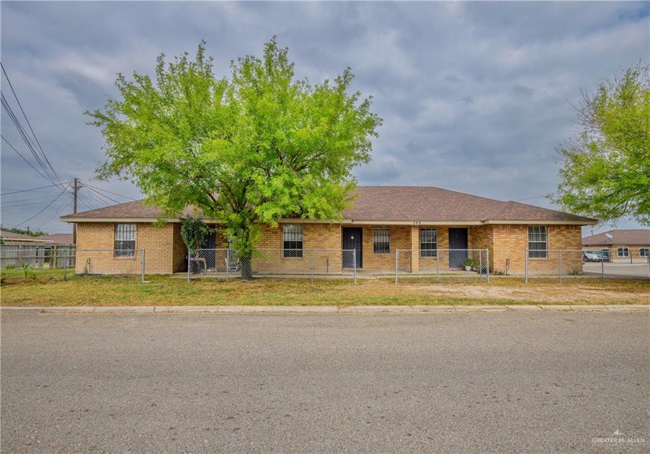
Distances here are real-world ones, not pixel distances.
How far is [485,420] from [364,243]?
55.5 ft

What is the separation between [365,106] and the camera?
1455 cm

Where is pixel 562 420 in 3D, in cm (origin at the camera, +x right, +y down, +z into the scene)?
(217, 177, 330)

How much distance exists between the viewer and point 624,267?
28109mm

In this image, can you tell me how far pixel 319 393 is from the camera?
387 centimetres

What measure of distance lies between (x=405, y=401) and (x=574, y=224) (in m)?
18.7

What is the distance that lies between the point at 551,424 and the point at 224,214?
1251 cm

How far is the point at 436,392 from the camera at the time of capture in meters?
3.91

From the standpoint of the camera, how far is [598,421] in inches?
129

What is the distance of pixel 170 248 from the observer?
18.0 meters

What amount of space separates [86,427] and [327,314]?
5899 millimetres

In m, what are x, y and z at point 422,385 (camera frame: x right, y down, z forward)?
(1.11, 1.80, 4.10)

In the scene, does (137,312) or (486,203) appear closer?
(137,312)

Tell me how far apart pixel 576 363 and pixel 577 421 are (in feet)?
6.48

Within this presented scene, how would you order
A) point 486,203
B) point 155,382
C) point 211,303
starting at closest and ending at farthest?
point 155,382 < point 211,303 < point 486,203

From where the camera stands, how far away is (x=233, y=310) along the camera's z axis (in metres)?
8.84

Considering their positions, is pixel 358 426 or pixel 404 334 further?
pixel 404 334

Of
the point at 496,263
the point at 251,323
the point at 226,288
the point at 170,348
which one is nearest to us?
the point at 170,348

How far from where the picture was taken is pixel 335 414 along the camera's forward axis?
11.1ft

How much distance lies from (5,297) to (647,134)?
73.5 feet

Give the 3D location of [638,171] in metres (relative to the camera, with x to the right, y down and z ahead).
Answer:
(11.96, -2.12, 13.74)

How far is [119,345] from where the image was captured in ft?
19.0
